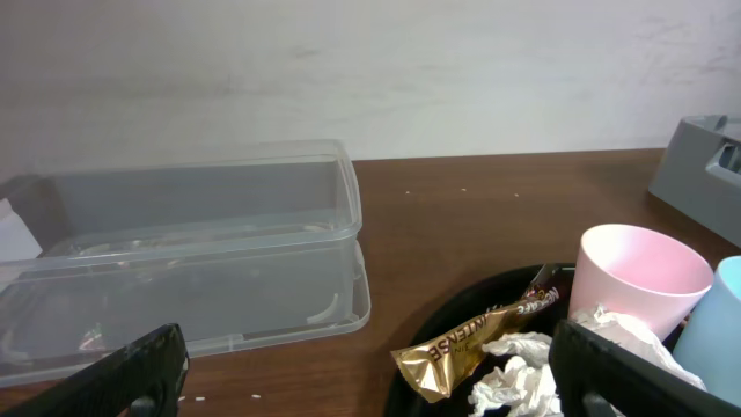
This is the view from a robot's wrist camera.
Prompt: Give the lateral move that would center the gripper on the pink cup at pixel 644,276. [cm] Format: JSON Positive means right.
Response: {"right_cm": 21.1}

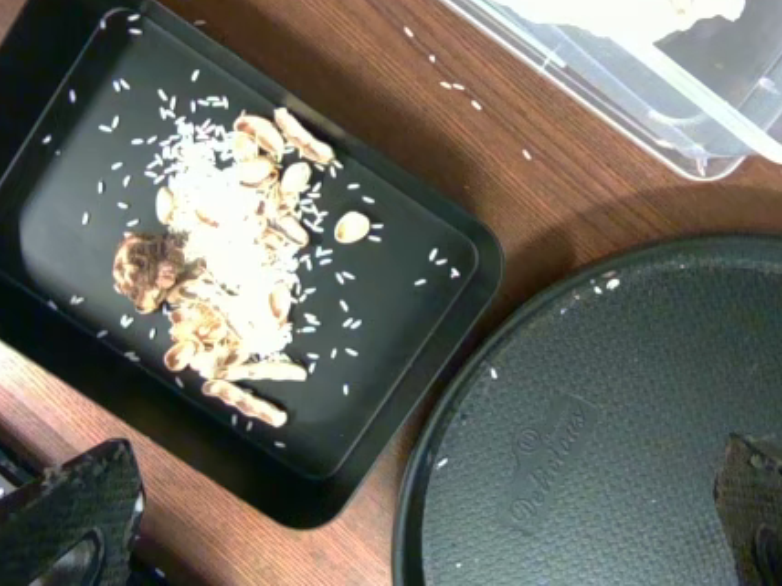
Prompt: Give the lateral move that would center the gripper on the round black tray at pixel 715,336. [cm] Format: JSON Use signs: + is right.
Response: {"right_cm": 15.9}

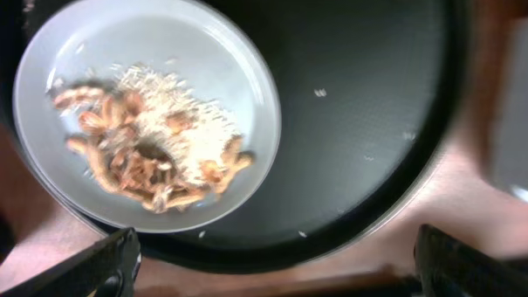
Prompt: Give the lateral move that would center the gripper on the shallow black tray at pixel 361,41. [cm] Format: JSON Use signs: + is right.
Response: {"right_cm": 6.8}

